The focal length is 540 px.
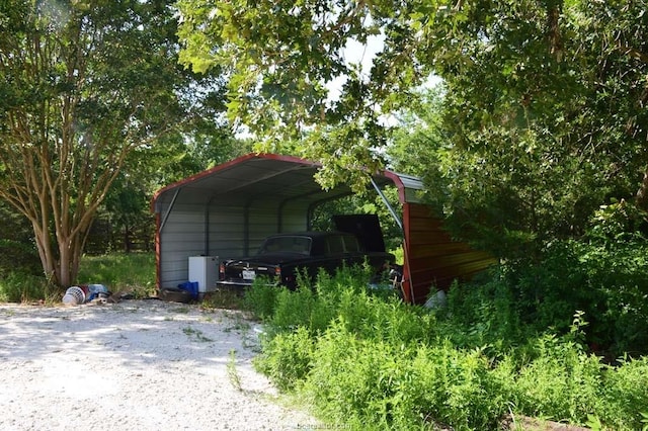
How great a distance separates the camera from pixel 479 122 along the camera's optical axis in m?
6.55

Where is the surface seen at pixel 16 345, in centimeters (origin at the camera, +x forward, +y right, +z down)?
(704, -397, 168)

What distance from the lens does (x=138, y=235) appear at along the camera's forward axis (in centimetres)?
2588

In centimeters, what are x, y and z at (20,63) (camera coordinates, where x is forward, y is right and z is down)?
(1103, -615, -309)

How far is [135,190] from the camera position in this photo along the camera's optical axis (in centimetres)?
2000

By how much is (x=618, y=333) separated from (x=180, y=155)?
470 inches

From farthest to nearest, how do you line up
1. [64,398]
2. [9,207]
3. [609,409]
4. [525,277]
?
[9,207], [525,277], [64,398], [609,409]

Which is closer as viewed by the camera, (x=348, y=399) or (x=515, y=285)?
(x=348, y=399)

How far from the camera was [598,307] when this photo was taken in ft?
20.3

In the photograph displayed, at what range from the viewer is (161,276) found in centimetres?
1231

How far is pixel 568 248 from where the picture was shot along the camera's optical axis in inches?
263

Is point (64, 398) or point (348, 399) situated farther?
point (64, 398)

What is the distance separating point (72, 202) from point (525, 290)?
36.9 ft

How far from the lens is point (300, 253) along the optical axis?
35.2 ft

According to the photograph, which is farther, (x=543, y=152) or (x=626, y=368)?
(x=543, y=152)

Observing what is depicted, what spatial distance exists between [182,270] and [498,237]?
824 centimetres

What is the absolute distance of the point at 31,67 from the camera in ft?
36.4

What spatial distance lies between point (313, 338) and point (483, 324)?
170 cm

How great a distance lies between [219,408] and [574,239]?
211 inches

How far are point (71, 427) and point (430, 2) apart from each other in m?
4.24

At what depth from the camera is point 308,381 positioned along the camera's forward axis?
454cm

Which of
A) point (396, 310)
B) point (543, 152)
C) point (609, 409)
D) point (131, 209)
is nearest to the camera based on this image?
point (609, 409)

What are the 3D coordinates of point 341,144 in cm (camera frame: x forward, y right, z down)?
(714, 23, -94)
